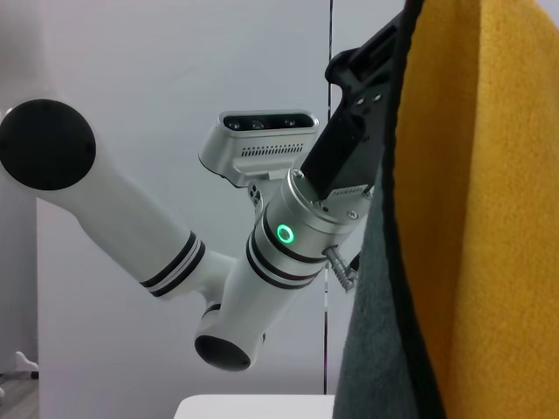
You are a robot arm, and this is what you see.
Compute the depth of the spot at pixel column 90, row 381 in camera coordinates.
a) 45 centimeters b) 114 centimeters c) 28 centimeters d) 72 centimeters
d)
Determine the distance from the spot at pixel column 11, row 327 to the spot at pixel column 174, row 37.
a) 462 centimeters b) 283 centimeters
b)
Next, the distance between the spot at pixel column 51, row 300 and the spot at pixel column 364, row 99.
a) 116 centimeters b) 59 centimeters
b)
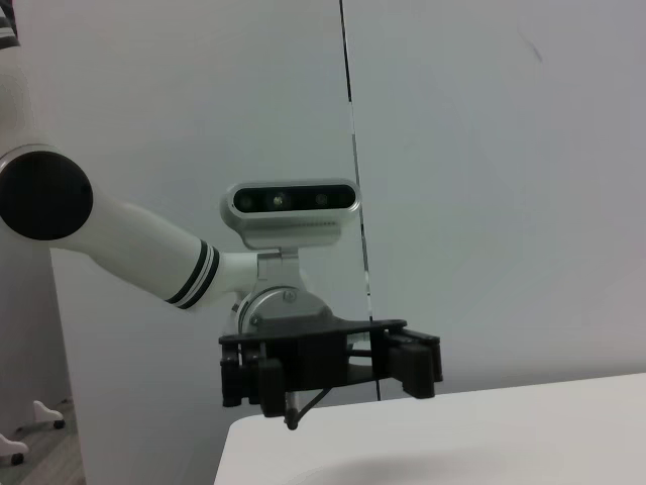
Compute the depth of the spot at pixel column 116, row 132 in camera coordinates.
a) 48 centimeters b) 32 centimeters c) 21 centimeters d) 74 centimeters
d)
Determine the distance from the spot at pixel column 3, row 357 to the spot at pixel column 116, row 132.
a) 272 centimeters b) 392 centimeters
a)
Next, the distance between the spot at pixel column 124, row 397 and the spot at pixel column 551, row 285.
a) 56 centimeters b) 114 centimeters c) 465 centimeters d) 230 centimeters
a)
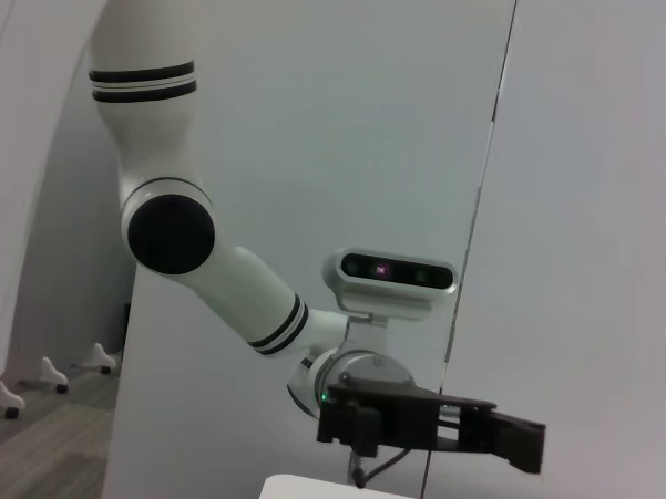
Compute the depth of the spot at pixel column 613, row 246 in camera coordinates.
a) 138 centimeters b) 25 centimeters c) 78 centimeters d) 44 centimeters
c)
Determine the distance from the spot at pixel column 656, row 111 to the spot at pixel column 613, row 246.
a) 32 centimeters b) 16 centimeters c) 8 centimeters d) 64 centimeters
b)
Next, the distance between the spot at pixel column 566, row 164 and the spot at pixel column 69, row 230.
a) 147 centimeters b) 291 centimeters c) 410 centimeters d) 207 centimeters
b)
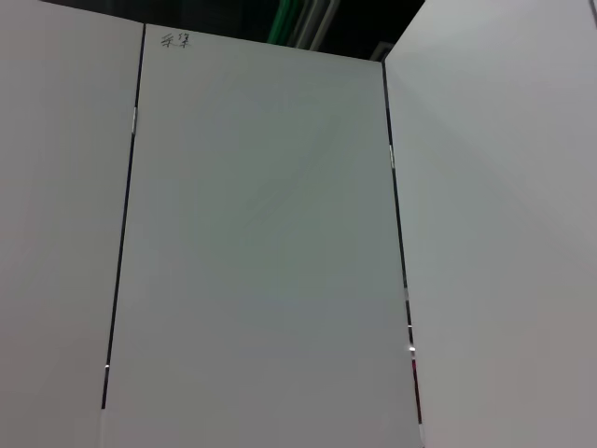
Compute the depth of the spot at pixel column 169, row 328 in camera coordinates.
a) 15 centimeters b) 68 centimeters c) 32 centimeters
b)
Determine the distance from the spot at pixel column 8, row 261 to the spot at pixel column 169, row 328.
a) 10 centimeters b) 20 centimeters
b)
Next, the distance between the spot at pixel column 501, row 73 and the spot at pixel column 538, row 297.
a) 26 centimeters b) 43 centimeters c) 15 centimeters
a)
